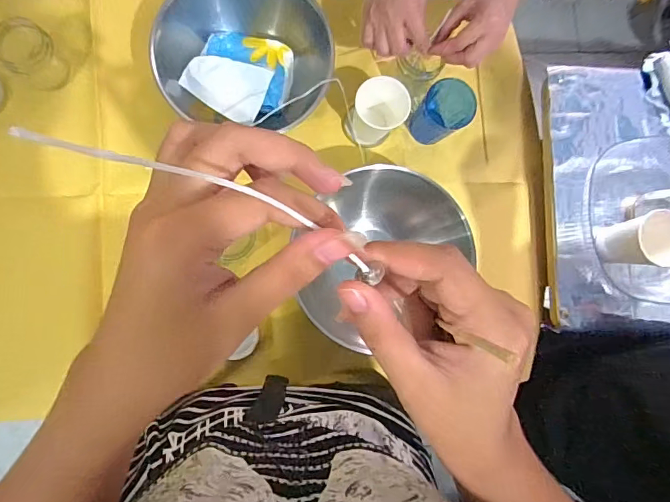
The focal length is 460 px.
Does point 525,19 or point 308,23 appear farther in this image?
point 525,19

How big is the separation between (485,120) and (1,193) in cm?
73.0

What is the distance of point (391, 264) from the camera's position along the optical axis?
19.5 cm

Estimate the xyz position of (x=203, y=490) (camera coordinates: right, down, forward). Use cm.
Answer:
(-7.3, 13.2, 24.7)

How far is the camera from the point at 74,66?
641mm

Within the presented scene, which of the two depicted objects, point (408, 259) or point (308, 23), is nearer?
point (408, 259)

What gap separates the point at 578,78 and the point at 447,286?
2.209 feet

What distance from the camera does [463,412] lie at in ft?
0.683

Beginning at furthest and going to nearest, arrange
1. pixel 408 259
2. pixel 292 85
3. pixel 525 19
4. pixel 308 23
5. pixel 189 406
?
pixel 525 19, pixel 292 85, pixel 308 23, pixel 189 406, pixel 408 259

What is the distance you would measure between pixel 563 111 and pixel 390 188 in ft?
1.064

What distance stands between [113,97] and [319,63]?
308 millimetres

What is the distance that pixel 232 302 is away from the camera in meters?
0.174

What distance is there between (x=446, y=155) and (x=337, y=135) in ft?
0.549

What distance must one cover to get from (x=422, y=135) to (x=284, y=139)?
555 millimetres

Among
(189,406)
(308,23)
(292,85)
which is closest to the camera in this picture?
(189,406)

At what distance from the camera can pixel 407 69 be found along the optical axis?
26.03 inches

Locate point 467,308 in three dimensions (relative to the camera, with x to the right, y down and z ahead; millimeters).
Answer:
(53, 23, 189)

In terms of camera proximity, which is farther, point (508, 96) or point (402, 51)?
point (508, 96)

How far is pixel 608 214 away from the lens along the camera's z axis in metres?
0.719

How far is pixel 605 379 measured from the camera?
0.651 metres

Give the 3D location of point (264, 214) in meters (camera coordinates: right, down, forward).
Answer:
(-0.026, -0.013, 0.168)

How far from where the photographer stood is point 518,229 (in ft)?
2.395

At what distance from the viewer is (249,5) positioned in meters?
0.578
